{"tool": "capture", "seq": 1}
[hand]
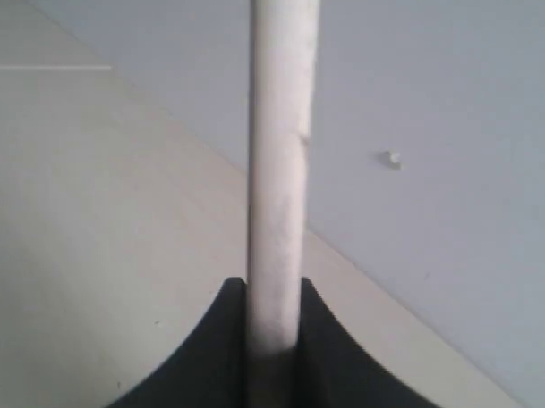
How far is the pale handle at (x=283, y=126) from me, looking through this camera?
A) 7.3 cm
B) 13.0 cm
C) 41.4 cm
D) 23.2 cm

A)

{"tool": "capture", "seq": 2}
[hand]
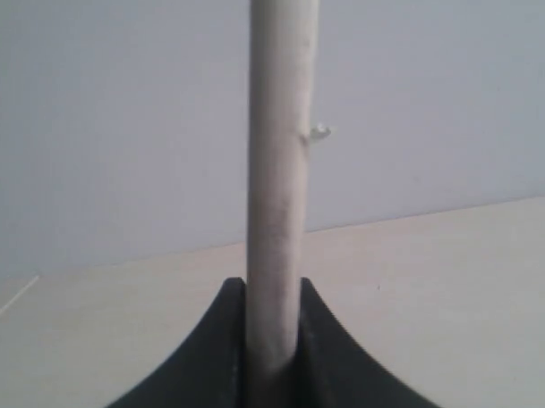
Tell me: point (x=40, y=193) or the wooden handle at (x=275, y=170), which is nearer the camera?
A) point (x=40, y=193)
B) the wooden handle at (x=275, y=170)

B)

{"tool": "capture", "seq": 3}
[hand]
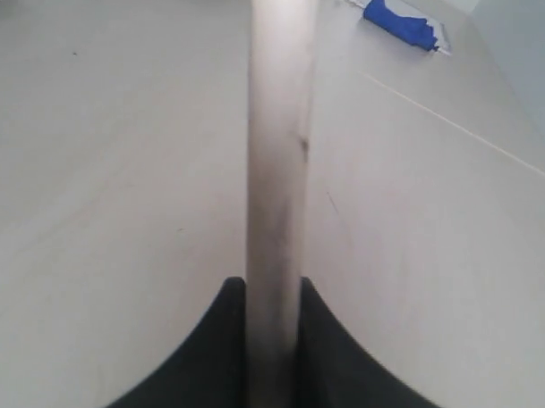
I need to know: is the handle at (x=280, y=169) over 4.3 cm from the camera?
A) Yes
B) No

A)

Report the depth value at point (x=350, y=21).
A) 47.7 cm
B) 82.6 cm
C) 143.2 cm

B)

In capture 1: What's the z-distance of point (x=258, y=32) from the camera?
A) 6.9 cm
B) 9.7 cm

A)

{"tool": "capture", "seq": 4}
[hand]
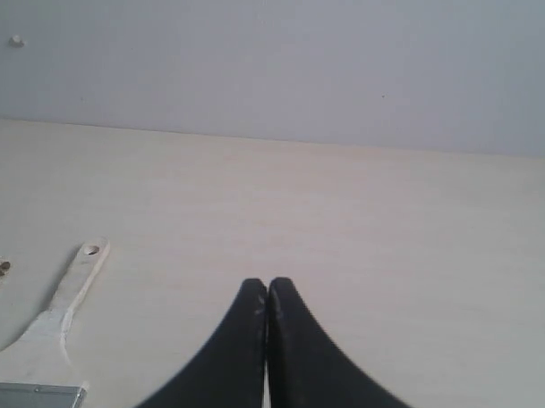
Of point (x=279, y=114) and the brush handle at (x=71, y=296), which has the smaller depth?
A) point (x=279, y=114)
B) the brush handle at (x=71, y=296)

B)

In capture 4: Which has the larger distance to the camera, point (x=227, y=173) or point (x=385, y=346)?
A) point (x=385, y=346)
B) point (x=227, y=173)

B)

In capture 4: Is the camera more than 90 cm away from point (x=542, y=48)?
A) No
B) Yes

A)

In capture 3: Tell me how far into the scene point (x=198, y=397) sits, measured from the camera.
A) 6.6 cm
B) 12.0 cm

A)

